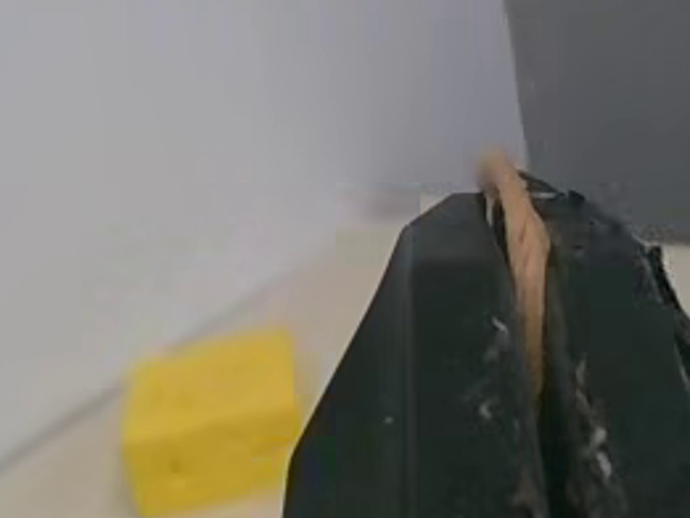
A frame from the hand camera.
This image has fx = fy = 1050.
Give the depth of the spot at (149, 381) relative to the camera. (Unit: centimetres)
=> About 61.1 cm.
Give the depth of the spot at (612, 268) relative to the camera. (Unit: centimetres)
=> About 7.8 cm.
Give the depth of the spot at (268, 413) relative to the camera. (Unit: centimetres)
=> About 56.1 cm.
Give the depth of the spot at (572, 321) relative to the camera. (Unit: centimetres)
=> About 7.2 cm.
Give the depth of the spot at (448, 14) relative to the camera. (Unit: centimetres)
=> About 94.7 cm.
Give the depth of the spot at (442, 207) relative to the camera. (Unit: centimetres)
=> About 8.9 cm.
